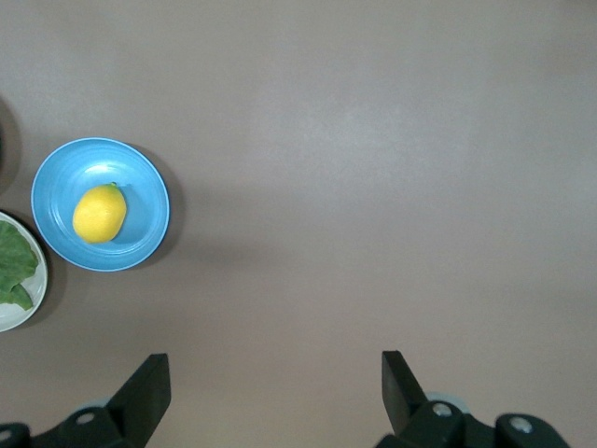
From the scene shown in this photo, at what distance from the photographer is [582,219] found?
584 millimetres

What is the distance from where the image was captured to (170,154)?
0.549m

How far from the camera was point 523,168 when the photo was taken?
569 mm

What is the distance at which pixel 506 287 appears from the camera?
599 millimetres

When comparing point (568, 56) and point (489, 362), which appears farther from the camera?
point (489, 362)

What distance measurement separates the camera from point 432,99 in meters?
0.548

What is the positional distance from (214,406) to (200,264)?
251 mm

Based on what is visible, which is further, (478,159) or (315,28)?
(478,159)

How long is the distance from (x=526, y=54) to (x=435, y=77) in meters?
0.143

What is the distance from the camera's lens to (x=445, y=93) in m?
0.547

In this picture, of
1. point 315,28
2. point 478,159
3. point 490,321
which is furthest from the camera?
point 490,321

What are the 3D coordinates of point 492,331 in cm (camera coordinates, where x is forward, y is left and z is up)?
(61.0, -32.6, -18.1)

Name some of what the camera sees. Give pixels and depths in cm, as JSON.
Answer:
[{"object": "lemon", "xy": [98, 214], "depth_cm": 49.2}, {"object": "blue plate", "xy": [56, 177], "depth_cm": 53.1}]

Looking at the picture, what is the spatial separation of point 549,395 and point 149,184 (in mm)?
766

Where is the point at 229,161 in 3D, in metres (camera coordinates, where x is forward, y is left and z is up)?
(0.553, 0.109, 0.099)

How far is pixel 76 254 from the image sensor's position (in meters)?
0.546

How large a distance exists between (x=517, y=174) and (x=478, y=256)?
0.144 meters

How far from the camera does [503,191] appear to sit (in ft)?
1.882
